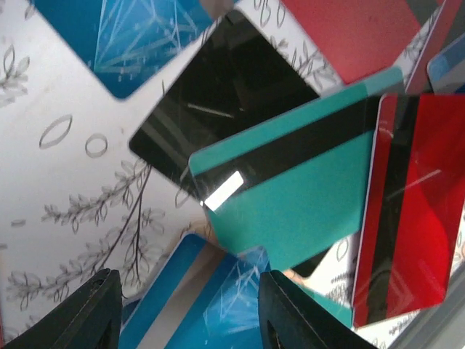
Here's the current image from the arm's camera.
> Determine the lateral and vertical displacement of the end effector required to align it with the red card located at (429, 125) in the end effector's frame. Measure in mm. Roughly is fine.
90 mm to the right, 38 mm up
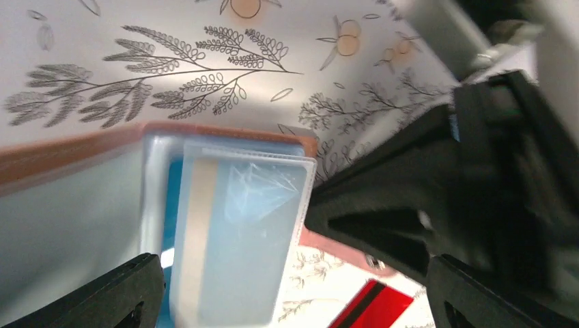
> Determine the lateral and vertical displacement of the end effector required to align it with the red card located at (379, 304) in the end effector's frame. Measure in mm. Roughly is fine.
61 mm to the right, 109 mm down
